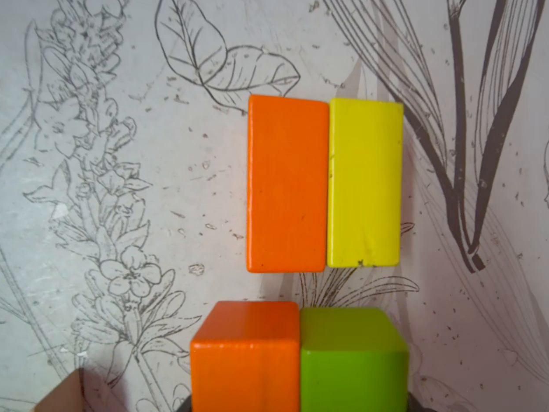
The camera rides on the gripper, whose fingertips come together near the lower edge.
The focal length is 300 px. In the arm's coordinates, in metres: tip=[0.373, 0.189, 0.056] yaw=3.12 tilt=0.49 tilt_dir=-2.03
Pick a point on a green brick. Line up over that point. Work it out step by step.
Green brick: at (354, 409)
Going straight down, the gripper lands at: (300, 411)
Gap right in the image ≈ 0.011 m
Gap up in the image ≈ 0.009 m
Image right, in the arm's axes = (cos(yaw), sin(yaw)) = (cos(3.12), sin(3.12)) = (-1.000, 0.022)
Image up, in the arm's axes = (-sin(yaw), cos(yaw)) = (-0.022, -1.000)
Move = gap right × image right + gap up × image up = 0.011 × (-1.000, 0.022) + 0.009 × (-0.022, -1.000) = (-0.011, -0.009) m
Goal = tip + move = (0.373, 0.189) + (-0.011, -0.009) = (0.362, 0.180) m
Length of the move = √((-0.011)² + (-0.009)²) = 0.014 m
Lined up before the move (within 0.02 m)? 0.014 < 0.02, so yes
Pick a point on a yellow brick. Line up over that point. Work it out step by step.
Yellow brick: at (364, 181)
Going straight down, the gripper lands at: (300, 411)
Gap right in the image ≈ 0.028 m
Gap up in the image ≈ 0.073 m
Image right, in the arm's axes = (cos(yaw), sin(yaw)) = (cos(3.12), sin(3.12)) = (-1.000, 0.022)
Image up, in the arm's axes = (-sin(yaw), cos(yaw)) = (-0.022, -1.000)
Move = gap right × image right + gap up × image up = 0.028 × (-1.000, 0.022) + 0.073 × (-0.022, -1.000) = (-0.030, -0.072) m
Goal = tip + move = (0.373, 0.189) + (-0.030, -0.072) = (0.343, 0.117) m
Length of the move = √((-0.030)² + (-0.072)²) = 0.078 m
Lined up before the move (within 0.02 m)? 0.078 ≥ 0.02, so no
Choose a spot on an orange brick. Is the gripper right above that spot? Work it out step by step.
Orange brick: at (285, 184)
Going straight down, the gripper lands at: (300, 411)
Gap right in the image ≈ -0.003 m
Gap up in the image ≈ 0.071 m
Image right, in the arm's axes = (cos(yaw), sin(yaw)) = (cos(3.12), sin(3.12)) = (-1.000, 0.022)
Image up, in the arm's axes = (-sin(yaw), cos(yaw)) = (-0.022, -1.000)
Move = gap right × image right + gap up × image up = -0.003 × (-1.000, 0.022) + 0.071 × (-0.022, -1.000) = (0.001, -0.071) m
Goal = tip + move = (0.373, 0.189) + (0.001, -0.071) = (0.374, 0.118) m
Length of the move = √(0.001² + (-0.071)²) = 0.071 m
Lined up (within 0.02 m)? 0.071 ≥ 0.02, so no
